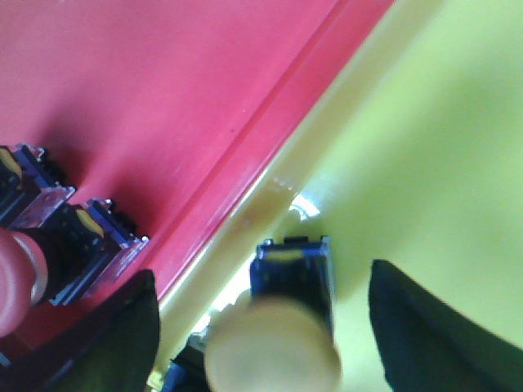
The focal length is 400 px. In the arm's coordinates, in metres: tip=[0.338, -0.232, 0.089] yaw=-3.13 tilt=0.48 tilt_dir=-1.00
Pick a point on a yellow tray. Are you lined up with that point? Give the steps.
Yellow tray: pixel (425, 147)
Going straight down, the gripper lands at: (266, 296)
Gap right in the picture: about 0.052 m
Gap up in the picture: about 0.048 m
Picture right, in the arm's axes = (cos(yaw), sin(yaw)) = (cos(-3.13), sin(-3.13)) = (-1.000, -0.012)
Picture up, in the arm's axes = (-sin(yaw), cos(yaw)) = (0.012, -1.000)
Move = gap right * picture right + gap up * picture up = 0.052 * (-1.000, -0.012) + 0.048 * (0.012, -1.000) = (-0.051, -0.049) m
Goal = tip + move = (0.338, -0.232) + (-0.051, -0.049) = (0.287, -0.281) m
Length of the move = sqrt((-0.051)^2 + (-0.049)^2) = 0.071 m
Lined up (within 0.02 m)? 0.071 >= 0.02, so no
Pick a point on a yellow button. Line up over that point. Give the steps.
Yellow button: pixel (274, 352)
Going straight down, the gripper lands at: (266, 296)
Gap right in the picture: about 0.005 m
Gap up in the picture: about -0.011 m
Picture right, in the arm's axes = (cos(yaw), sin(yaw)) = (cos(-3.13), sin(-3.13)) = (-1.000, -0.012)
Picture up, in the arm's axes = (-sin(yaw), cos(yaw)) = (0.012, -1.000)
Move = gap right * picture right + gap up * picture up = 0.005 * (-1.000, -0.012) + (-0.011) * (0.012, -1.000) = (-0.005, 0.011) m
Goal = tip + move = (0.338, -0.232) + (-0.005, 0.011) = (0.333, -0.221) m
Length of the move = sqrt((-0.005)^2 + 0.011^2) = 0.012 m
Lined up to begin with (within 0.02 m)? 0.012 < 0.02, so yes
